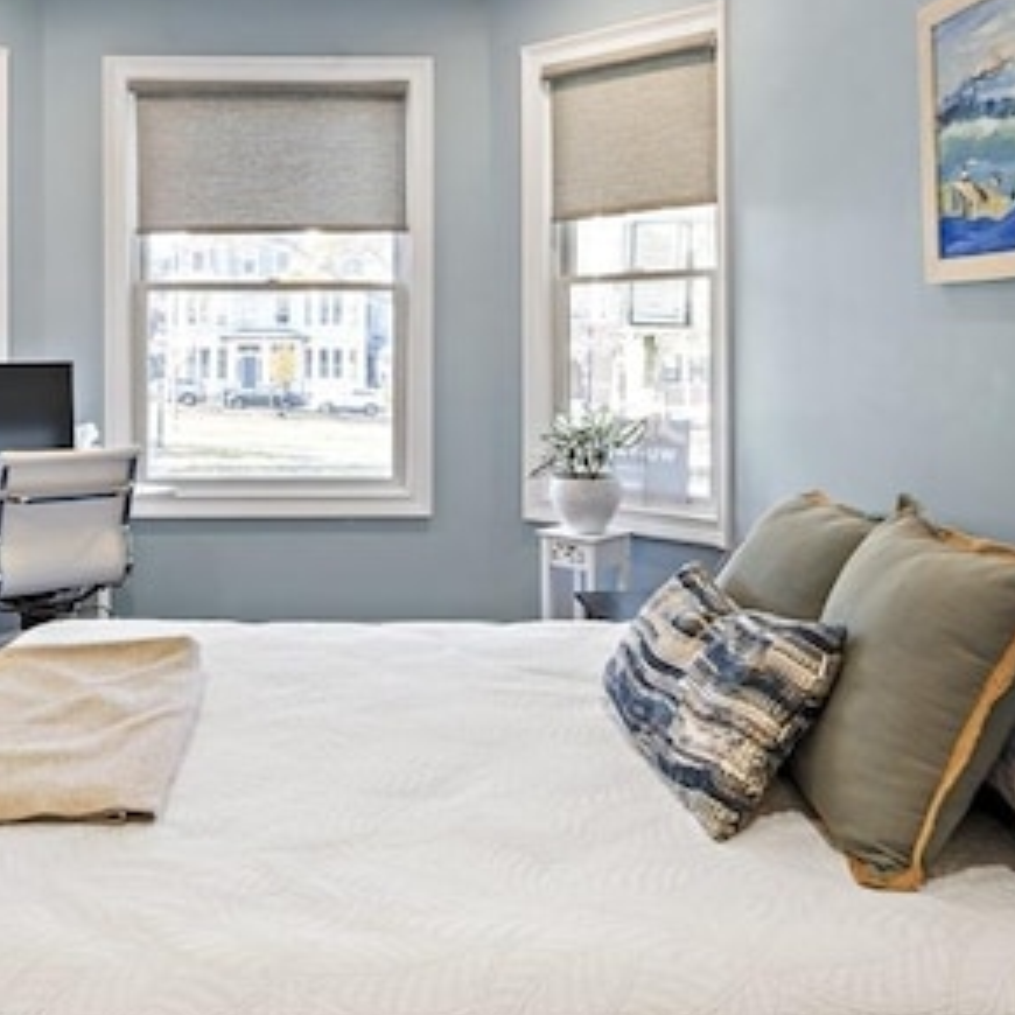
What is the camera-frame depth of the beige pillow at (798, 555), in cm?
207.6
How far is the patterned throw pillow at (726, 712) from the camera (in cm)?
164.1
